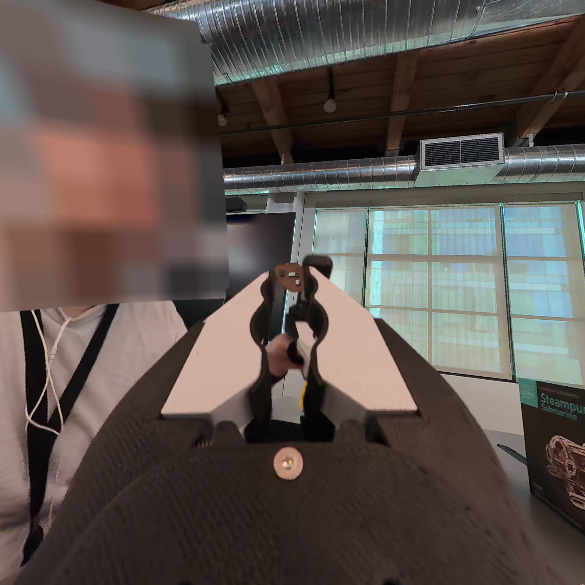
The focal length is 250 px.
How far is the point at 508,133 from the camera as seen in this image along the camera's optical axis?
264.3 centimetres

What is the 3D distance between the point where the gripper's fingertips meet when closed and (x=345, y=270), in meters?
3.23

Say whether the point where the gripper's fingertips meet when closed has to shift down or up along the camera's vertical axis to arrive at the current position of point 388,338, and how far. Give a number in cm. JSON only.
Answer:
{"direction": "down", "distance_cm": 2.9}

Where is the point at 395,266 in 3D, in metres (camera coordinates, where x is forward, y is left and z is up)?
(3.150, -1.316, 0.334)

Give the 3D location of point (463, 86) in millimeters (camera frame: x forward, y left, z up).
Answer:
(2341, -1632, 1961)

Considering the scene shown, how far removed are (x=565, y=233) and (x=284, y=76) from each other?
350.8 cm

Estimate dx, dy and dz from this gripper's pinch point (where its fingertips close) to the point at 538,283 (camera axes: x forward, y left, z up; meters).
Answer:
(2.583, -2.744, 0.087)

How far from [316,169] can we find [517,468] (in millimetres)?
2863

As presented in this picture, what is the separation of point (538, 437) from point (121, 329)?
0.64 meters

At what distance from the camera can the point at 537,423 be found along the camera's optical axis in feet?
1.21

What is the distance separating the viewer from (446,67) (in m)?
2.19

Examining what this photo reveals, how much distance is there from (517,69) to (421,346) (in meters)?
2.73

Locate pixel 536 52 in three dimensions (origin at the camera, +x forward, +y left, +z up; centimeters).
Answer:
(203.0, -201.5, 198.7)

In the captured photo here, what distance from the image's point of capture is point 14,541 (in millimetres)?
253

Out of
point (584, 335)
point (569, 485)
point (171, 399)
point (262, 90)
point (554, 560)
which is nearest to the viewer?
point (171, 399)

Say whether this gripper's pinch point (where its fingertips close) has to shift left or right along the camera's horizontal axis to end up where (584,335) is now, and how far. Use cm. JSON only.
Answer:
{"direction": "right", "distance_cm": 302.5}

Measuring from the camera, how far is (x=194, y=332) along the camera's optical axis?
8.9cm

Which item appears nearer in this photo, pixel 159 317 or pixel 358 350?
pixel 358 350

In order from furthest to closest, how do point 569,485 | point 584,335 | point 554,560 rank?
1. point 584,335
2. point 569,485
3. point 554,560

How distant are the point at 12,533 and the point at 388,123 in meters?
3.59

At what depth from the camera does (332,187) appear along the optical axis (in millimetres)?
2831

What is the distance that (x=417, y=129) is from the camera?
2.83 meters

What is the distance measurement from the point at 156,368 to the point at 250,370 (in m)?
0.03

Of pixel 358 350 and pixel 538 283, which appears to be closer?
pixel 358 350

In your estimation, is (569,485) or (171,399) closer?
(171,399)

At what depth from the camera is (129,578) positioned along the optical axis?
3.7 cm

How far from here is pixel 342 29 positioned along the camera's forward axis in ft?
4.71
